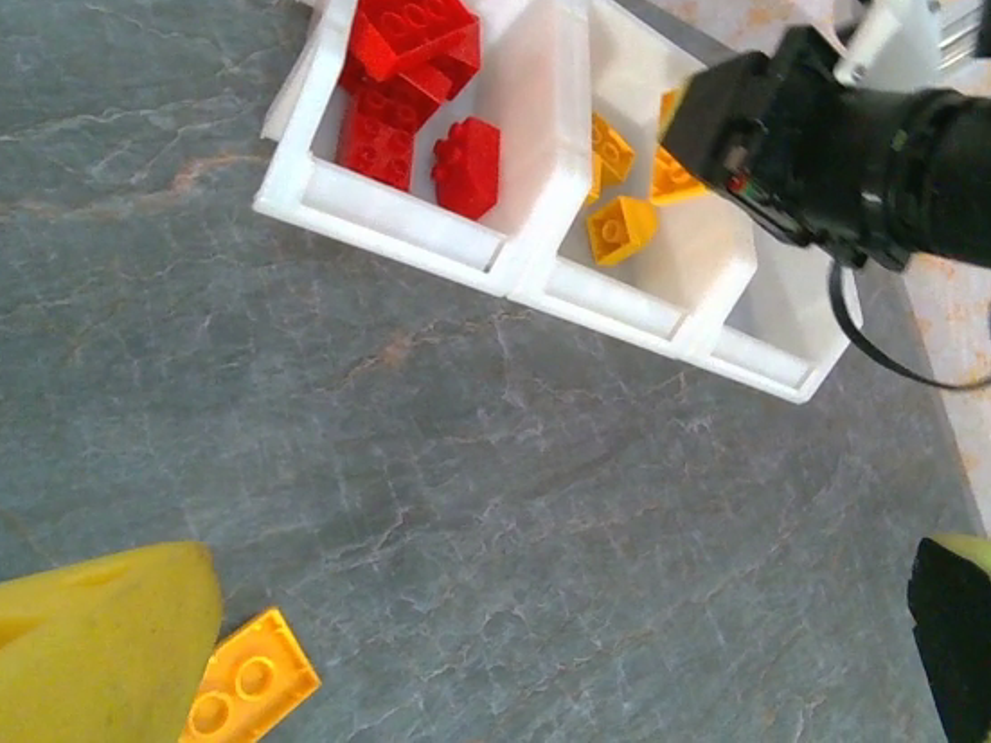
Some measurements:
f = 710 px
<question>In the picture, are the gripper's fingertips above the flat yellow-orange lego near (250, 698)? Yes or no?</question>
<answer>Yes.</answer>
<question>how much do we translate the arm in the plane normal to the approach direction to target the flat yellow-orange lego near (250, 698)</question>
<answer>101 mm to the left and 142 mm down should do it.</answer>
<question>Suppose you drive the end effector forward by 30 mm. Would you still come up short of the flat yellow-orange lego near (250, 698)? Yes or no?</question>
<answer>Yes</answer>
